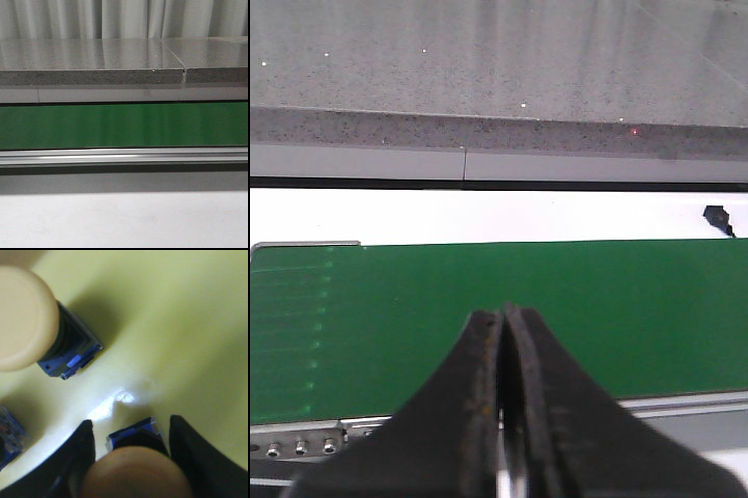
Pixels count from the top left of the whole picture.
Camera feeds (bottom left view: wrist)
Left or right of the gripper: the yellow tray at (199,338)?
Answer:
Right.
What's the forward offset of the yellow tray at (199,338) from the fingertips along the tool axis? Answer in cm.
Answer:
6.4 centimetres.
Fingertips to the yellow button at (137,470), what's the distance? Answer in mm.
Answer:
38 millimetres.
